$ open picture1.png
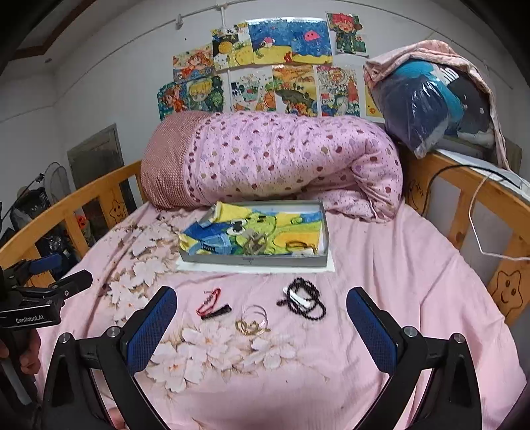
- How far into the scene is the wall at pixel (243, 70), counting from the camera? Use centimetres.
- 98.7cm
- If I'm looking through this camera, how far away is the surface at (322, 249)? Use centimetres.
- 45.5cm
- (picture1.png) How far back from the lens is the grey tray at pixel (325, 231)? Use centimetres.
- 47.6cm
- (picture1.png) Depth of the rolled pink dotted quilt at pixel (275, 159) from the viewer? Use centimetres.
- 55.1cm
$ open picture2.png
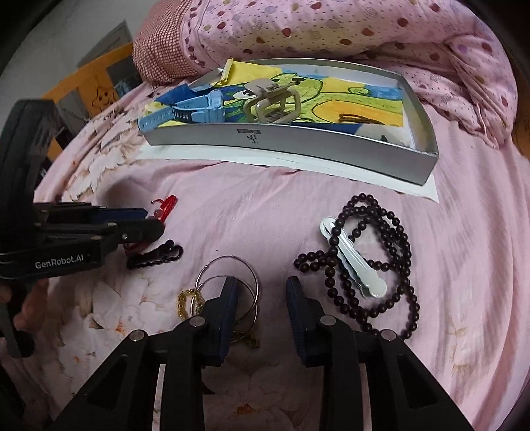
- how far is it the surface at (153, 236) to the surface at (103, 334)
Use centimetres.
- 9.5cm
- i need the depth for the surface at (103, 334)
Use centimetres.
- 10.9cm
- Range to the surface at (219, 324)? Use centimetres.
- 7.8cm
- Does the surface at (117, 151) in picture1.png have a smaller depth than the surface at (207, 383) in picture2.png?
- no
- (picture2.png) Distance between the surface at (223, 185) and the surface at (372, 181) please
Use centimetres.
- 12.6cm
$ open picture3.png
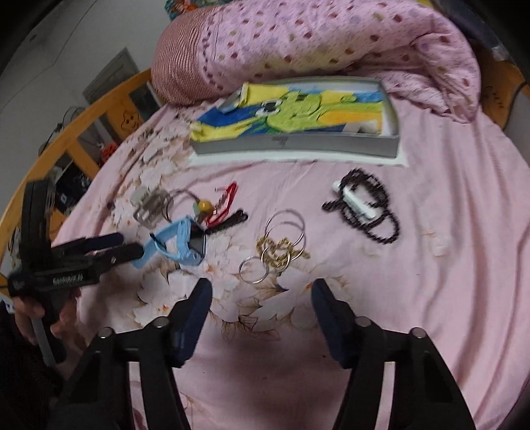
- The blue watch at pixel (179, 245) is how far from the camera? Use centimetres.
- 20.8cm
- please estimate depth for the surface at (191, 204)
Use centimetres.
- 28.0cm
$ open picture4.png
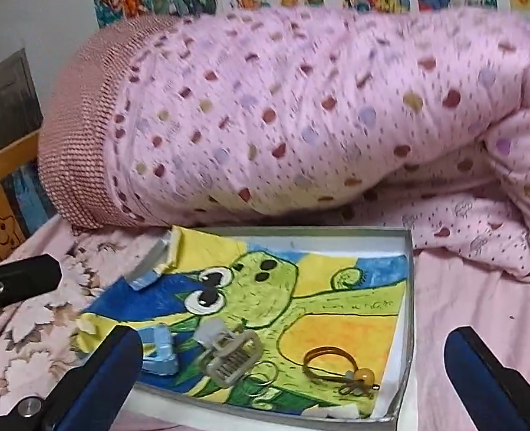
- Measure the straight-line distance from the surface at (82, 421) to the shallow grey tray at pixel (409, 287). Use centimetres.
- 34.6cm
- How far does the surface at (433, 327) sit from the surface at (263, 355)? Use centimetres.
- 17.5cm
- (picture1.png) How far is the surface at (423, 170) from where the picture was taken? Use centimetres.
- 45.0cm
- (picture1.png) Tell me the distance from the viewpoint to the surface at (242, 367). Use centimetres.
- 24.4cm
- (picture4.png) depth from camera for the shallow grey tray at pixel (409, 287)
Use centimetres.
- 35.3cm
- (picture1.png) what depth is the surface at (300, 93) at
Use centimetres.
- 103.6cm
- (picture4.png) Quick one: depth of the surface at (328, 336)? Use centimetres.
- 34.9cm
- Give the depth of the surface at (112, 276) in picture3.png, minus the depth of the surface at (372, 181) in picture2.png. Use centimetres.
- 9.8cm
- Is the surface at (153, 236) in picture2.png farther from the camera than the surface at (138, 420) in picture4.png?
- no
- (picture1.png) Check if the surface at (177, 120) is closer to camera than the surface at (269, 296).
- no
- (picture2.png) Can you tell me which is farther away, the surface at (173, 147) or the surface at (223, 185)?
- the surface at (173, 147)
